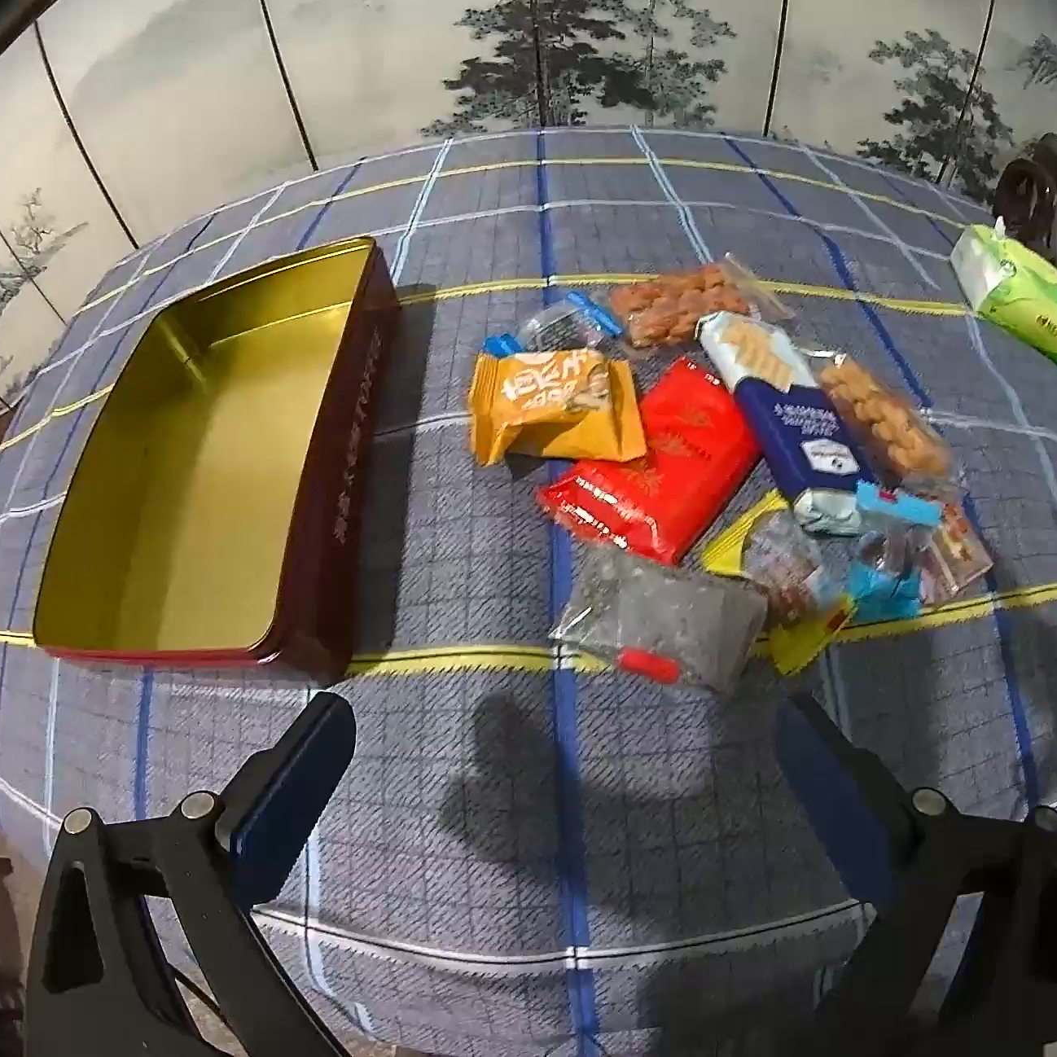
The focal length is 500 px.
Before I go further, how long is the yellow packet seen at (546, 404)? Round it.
7 centimeters
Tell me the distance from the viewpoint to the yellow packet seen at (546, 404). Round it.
19 centimeters
